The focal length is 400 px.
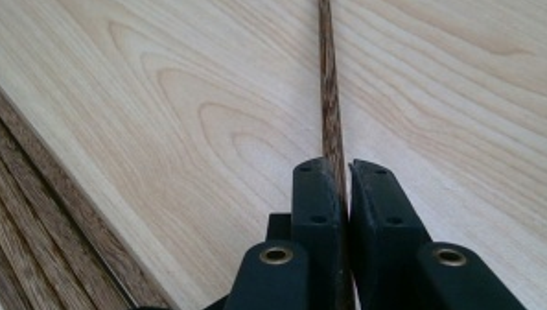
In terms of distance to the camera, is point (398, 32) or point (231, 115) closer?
point (231, 115)

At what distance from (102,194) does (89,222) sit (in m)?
0.012

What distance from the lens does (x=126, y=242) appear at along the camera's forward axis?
0.135 m

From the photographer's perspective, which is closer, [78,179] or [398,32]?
[78,179]

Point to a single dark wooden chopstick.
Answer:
(328, 89)

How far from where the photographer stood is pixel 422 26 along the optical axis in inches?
7.60

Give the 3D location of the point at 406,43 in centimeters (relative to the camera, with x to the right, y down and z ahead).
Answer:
(6.2, -5.2, 18.6)

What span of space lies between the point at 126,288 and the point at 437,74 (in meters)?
0.148

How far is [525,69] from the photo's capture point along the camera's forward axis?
0.565 feet

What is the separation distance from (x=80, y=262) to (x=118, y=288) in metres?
0.017

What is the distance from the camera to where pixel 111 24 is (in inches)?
8.10

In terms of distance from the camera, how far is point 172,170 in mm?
151

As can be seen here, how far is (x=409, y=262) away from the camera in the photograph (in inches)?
2.86

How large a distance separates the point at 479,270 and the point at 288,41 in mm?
149

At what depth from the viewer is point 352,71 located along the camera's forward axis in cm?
17.7

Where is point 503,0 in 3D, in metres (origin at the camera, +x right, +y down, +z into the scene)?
(0.120, -0.080, 0.203)

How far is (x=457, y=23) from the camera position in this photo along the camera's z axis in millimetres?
194

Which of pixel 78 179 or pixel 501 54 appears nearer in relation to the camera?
pixel 78 179
